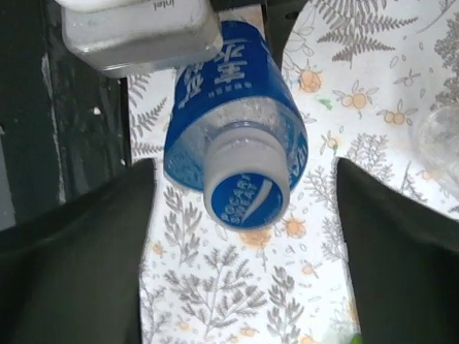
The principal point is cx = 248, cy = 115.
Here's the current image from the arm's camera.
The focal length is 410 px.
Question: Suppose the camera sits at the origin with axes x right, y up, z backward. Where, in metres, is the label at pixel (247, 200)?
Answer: (-0.001, -0.029, -0.136)

